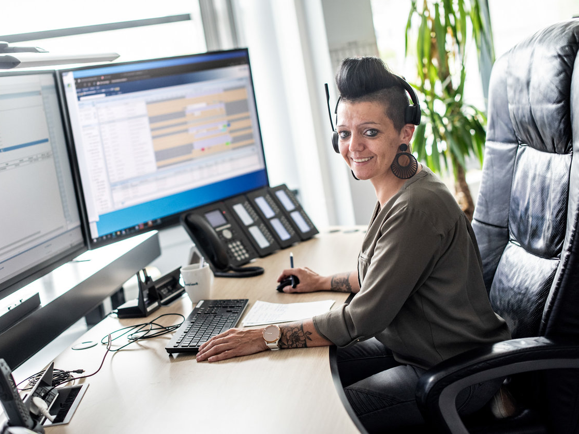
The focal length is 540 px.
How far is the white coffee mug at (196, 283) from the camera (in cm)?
155.3
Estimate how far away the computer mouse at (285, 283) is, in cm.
157.8
